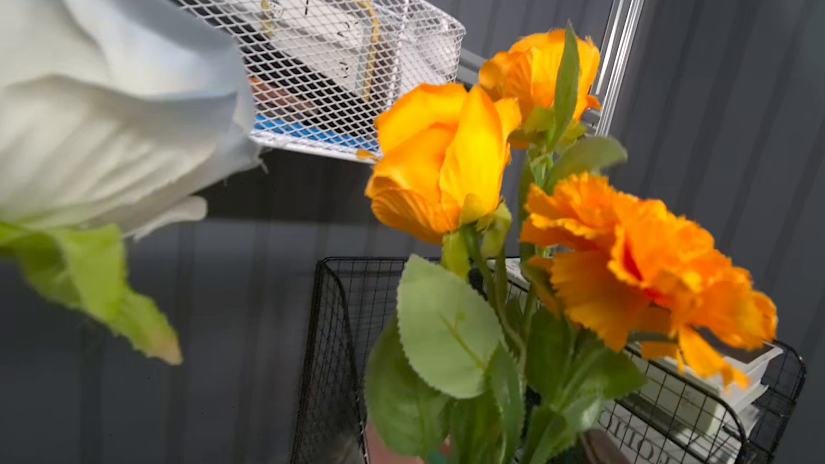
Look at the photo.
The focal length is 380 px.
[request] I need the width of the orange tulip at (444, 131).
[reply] 4.8 centimetres.
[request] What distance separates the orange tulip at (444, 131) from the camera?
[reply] 14.5 centimetres.
